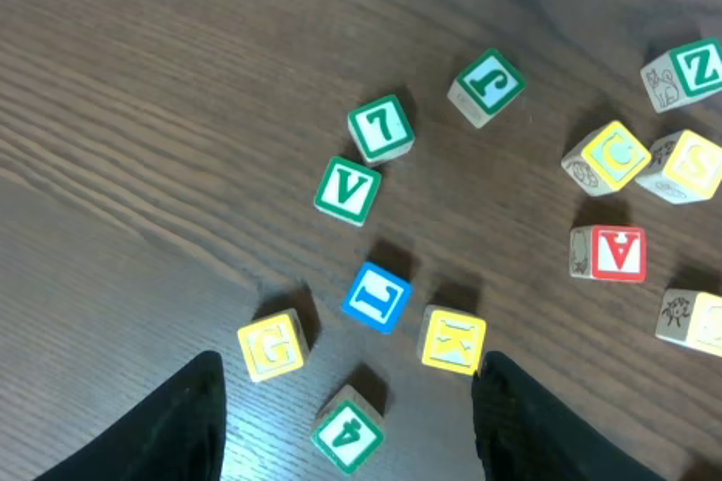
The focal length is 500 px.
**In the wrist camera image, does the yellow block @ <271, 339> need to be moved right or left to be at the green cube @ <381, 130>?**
Right.

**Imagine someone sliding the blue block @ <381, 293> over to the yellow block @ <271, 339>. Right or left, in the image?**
Left.

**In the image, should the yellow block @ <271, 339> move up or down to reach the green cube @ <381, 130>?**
Up.

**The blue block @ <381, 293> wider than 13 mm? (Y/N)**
Y.

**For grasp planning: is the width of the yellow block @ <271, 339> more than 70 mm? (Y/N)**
N.

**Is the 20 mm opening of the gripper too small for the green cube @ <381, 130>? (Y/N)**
Y.

